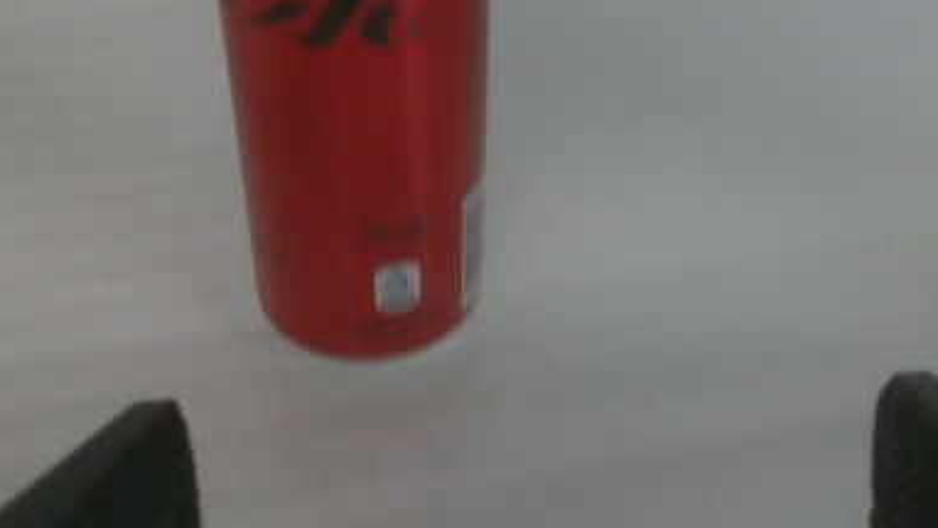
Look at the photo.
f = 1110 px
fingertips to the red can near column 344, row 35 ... left by 34 millimeters / up by 23 millimeters / forward by 109 millimeters
